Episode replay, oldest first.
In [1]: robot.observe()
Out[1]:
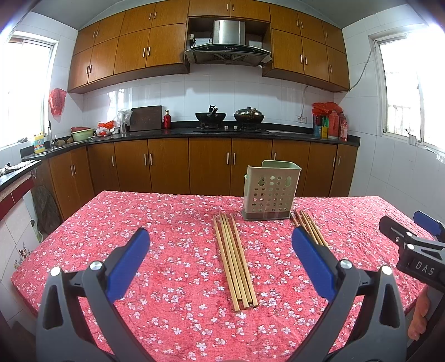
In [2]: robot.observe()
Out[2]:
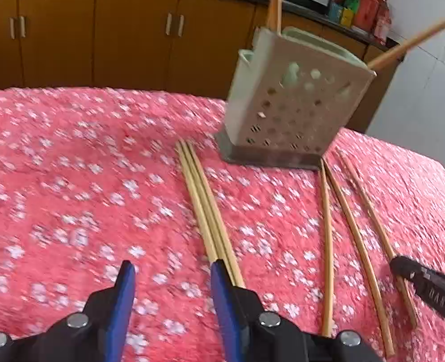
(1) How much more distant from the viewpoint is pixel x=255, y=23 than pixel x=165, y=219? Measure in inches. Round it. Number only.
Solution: 40
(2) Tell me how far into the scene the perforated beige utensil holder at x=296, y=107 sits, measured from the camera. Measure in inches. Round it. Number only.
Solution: 10
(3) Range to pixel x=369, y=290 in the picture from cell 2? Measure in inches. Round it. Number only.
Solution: 9
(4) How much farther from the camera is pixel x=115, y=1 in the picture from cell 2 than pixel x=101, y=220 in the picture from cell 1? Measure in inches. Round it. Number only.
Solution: 24
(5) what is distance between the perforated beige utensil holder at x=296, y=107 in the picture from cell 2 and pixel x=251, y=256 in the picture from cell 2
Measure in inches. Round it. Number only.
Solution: 6
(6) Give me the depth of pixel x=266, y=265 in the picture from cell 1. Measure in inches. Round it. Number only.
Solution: 11
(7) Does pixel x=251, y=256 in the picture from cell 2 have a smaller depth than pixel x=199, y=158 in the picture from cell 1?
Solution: Yes
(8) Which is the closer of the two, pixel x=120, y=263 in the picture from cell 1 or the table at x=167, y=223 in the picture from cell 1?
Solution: pixel x=120, y=263 in the picture from cell 1
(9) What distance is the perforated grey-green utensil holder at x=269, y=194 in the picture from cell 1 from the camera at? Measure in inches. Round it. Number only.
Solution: 16
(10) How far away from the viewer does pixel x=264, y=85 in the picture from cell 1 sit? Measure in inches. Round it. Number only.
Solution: 71
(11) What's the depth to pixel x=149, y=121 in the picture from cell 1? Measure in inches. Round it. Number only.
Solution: 71
